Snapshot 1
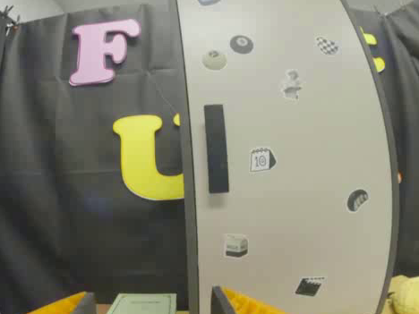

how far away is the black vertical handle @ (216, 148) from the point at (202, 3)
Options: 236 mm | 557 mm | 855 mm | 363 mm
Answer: 363 mm
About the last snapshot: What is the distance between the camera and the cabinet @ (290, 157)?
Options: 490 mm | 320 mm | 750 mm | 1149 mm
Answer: 490 mm
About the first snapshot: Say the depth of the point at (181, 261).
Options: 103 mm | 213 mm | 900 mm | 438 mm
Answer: 900 mm
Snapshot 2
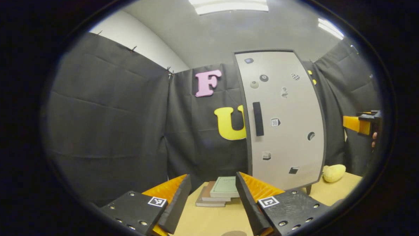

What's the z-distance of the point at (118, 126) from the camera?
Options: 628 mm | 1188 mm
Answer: 628 mm
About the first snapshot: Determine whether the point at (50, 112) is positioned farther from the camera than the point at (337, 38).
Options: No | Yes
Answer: Yes
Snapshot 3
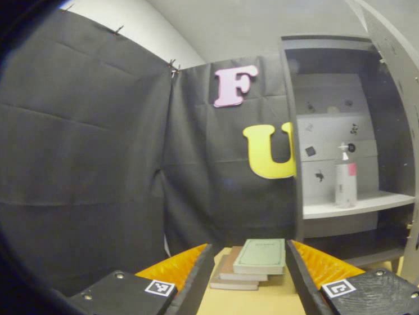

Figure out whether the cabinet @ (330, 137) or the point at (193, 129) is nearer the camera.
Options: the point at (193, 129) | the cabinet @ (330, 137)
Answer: the cabinet @ (330, 137)
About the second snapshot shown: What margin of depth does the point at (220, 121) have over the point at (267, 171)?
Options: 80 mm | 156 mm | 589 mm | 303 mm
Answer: 589 mm
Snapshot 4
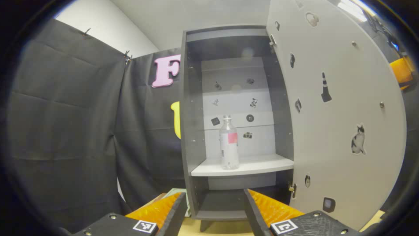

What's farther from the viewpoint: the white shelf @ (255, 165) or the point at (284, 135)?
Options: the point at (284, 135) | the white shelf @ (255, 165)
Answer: the point at (284, 135)
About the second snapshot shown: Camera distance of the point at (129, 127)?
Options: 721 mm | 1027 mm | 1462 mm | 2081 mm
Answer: 721 mm
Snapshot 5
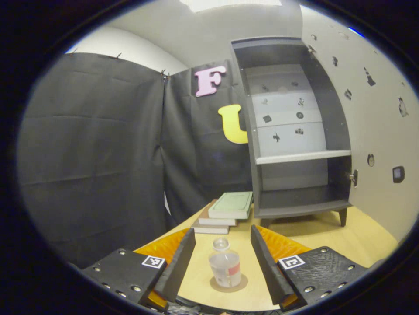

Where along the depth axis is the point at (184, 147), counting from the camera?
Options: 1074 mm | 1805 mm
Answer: 1074 mm
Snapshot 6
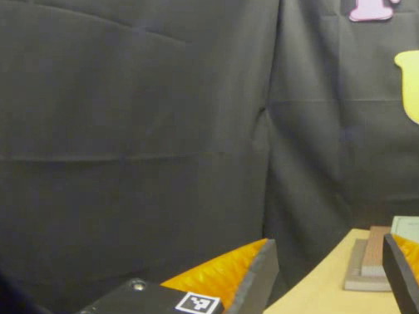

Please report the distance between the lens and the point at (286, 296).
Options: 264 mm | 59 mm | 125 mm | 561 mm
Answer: 561 mm
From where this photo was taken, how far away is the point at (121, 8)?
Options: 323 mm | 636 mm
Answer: 636 mm
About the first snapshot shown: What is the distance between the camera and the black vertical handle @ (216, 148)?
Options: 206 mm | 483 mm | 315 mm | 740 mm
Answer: 483 mm
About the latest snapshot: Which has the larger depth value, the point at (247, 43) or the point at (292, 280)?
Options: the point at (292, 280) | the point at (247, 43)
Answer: the point at (292, 280)
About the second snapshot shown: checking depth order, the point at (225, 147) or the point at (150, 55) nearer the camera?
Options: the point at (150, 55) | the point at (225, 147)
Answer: the point at (225, 147)
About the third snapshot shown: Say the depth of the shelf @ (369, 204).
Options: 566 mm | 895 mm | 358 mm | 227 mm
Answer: 358 mm
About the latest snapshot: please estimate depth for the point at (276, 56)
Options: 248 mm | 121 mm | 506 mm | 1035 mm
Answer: 1035 mm
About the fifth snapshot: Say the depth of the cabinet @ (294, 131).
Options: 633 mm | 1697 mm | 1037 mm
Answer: 633 mm
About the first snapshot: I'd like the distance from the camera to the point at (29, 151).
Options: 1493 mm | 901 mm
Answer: 901 mm
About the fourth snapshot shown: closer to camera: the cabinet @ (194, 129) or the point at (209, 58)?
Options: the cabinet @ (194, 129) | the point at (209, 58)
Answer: the cabinet @ (194, 129)
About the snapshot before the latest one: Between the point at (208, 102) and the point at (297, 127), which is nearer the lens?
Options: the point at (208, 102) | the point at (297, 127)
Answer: the point at (297, 127)
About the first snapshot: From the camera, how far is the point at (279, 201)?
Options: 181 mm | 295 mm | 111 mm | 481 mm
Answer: 481 mm
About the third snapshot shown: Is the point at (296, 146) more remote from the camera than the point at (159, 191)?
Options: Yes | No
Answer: No
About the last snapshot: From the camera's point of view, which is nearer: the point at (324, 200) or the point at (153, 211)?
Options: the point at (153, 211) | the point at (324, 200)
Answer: the point at (153, 211)
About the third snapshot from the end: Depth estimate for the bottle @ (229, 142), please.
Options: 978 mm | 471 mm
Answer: 471 mm
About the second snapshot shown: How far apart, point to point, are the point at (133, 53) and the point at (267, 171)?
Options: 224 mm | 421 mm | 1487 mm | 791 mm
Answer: 1487 mm
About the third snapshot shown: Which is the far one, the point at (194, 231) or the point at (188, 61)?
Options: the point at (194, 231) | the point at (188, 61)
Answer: the point at (188, 61)
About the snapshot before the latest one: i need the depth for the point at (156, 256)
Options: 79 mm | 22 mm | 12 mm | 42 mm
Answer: 79 mm
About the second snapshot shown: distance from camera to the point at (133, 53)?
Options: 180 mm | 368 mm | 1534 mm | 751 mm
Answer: 751 mm
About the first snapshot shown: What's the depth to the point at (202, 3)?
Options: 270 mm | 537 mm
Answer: 537 mm
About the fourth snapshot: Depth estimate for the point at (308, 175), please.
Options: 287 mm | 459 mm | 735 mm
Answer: 287 mm
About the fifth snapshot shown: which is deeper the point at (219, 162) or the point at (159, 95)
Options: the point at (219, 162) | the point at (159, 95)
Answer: the point at (159, 95)
